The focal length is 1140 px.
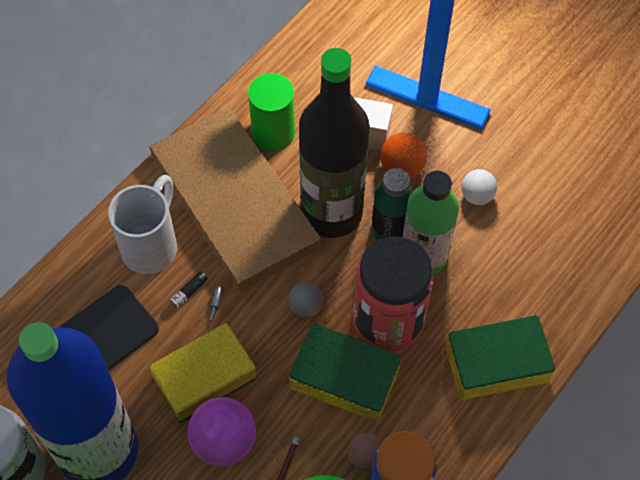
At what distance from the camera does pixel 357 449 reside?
3.960 ft

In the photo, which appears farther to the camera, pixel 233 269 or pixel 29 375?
pixel 233 269

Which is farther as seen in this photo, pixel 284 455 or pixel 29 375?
pixel 284 455

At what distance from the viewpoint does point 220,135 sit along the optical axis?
1.40m

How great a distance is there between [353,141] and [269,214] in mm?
195

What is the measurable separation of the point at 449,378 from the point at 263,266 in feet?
0.81

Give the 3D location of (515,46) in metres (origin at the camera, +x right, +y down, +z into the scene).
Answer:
(0.257, -0.255, 1.501)

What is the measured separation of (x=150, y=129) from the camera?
88.24 inches

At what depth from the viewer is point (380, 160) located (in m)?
1.42

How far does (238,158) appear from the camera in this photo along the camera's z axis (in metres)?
1.39

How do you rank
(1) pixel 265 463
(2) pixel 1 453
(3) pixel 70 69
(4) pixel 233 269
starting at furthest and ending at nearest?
(3) pixel 70 69 > (4) pixel 233 269 > (1) pixel 265 463 > (2) pixel 1 453

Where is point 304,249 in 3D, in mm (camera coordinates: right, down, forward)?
(-18, 11, 1336)

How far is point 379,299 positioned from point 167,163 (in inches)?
13.89

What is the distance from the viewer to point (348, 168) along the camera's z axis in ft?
4.04

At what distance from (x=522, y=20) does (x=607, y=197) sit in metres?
0.28

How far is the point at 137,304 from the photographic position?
51.79 inches

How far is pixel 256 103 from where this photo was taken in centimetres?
134.9
